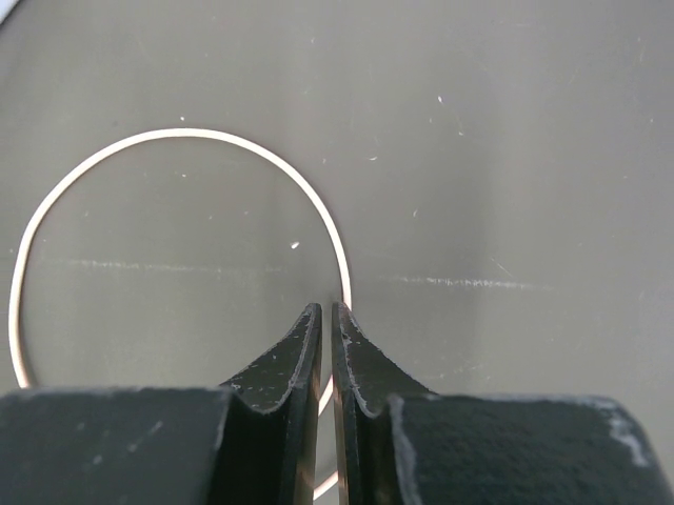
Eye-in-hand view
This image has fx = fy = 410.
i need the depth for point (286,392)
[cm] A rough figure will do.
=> ~7 cm
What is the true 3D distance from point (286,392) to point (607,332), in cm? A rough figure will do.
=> ~15 cm
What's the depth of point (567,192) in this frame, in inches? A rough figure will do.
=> ~6 in
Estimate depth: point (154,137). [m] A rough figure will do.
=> ~0.16 m
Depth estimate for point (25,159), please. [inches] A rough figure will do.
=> ~6 in
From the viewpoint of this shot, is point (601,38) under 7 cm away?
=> no
